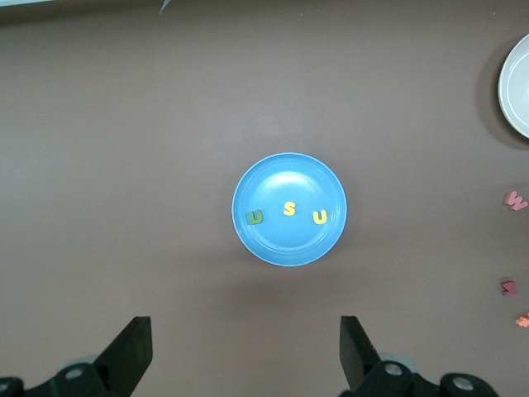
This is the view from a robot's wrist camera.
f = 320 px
How much do the fingers need to go left or right to get in line with the blue plate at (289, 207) (inches)? Answer in JSON. Positive means right.

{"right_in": 2.0}

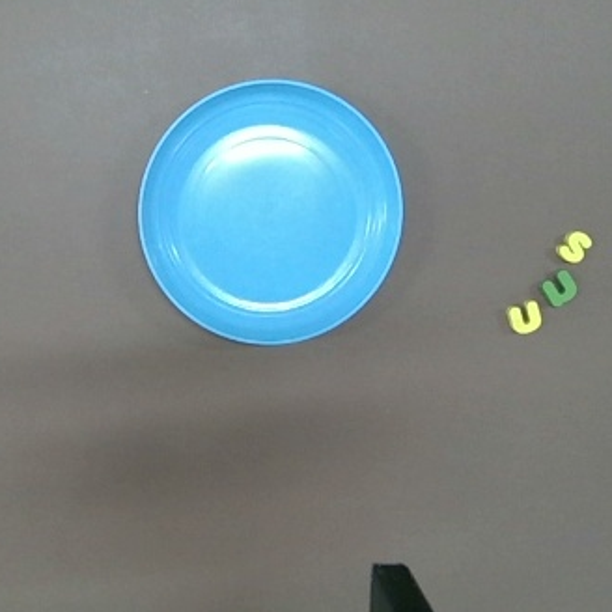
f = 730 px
How much do the fingers need to go left or right to get in line with the blue plate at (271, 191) (inches)? Answer in JSON. Use signs: + is right.

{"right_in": 2.4}

